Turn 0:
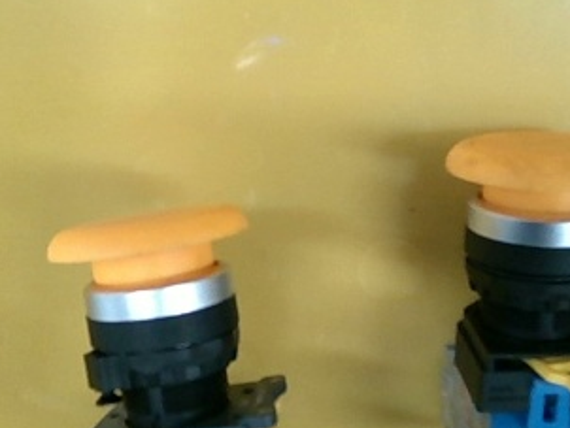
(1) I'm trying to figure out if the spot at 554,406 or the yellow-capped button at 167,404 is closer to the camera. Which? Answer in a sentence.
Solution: Between the spot at 554,406 and the yellow-capped button at 167,404, the one that comes first in depth is the yellow-capped button at 167,404.
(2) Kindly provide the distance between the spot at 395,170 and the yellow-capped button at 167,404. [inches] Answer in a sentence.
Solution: As the crow flies, the spot at 395,170 to the yellow-capped button at 167,404 is 3.1 in.
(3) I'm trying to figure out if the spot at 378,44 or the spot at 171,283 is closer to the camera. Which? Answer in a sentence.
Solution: Of the spot at 378,44 and the spot at 171,283, the camera is closer to the spot at 171,283.
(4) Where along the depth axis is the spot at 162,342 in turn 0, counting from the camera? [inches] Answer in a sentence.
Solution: The camera is separated from the spot at 162,342 in turn 0 by 5.0 in.
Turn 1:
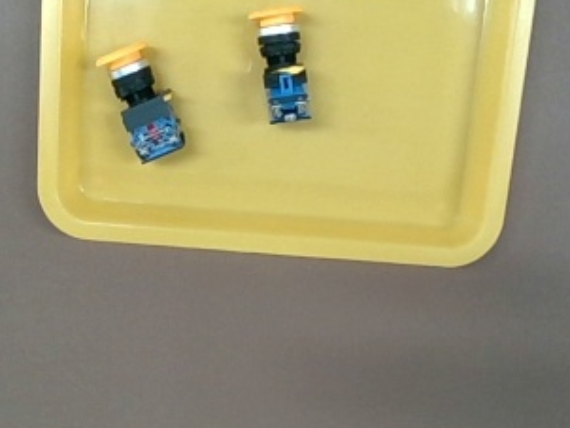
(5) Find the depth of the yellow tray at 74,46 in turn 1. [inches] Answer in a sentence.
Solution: Along the camera's viewing axis, the yellow tray at 74,46 in turn 1 is 20.1 in out.
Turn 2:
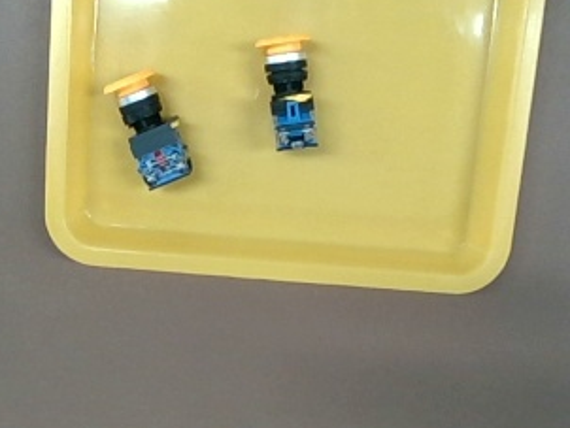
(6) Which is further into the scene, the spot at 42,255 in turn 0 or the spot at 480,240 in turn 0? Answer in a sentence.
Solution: Of the spot at 42,255 in turn 0 and the spot at 480,240 in turn 0, the one sitting further away is the spot at 42,255 in turn 0.
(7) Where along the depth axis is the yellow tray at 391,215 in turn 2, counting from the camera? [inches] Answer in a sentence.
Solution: The distance from the camera to the yellow tray at 391,215 in turn 2 is 21.6 in.
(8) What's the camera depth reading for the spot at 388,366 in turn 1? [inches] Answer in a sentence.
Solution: The spot at 388,366 in turn 1 is at a depth of 22.6 in.
